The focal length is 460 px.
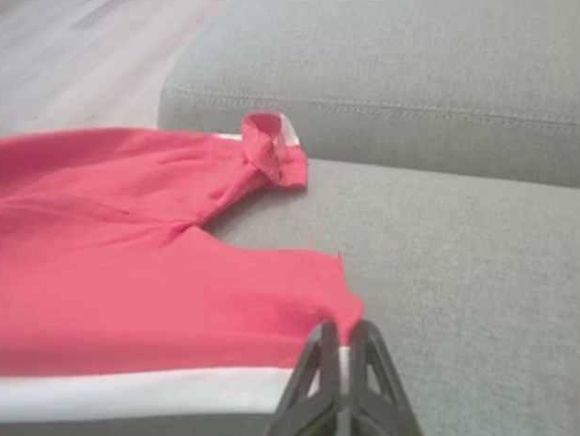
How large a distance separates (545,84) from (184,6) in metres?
1.585

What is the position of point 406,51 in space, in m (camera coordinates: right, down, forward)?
(0.118, -0.164, 0.484)

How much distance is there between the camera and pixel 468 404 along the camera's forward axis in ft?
0.571

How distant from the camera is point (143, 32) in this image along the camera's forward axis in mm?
1634

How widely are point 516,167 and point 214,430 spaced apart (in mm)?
368

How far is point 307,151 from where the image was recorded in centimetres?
49.9

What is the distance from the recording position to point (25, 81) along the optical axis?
1.482 metres

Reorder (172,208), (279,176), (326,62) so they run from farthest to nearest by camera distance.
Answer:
(326,62) > (279,176) > (172,208)

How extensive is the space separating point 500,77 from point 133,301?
39.4 cm

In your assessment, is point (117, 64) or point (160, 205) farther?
point (117, 64)

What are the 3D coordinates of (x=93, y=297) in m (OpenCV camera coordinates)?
(-0.084, 0.035, 0.204)

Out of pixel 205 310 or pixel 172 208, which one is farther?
pixel 172 208

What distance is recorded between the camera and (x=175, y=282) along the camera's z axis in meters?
0.207

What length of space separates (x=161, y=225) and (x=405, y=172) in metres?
0.163

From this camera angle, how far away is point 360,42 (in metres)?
0.508

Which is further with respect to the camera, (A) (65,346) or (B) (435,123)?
(B) (435,123)

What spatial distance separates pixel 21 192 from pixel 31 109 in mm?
1207

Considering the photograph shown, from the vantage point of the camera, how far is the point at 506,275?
8.89 inches

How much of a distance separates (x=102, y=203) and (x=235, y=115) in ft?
0.890

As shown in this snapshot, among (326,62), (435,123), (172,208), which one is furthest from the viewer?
(326,62)

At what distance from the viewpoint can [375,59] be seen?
1.598 ft

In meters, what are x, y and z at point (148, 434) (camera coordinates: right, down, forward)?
(-0.061, 0.091, 0.189)

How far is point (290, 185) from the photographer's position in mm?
310
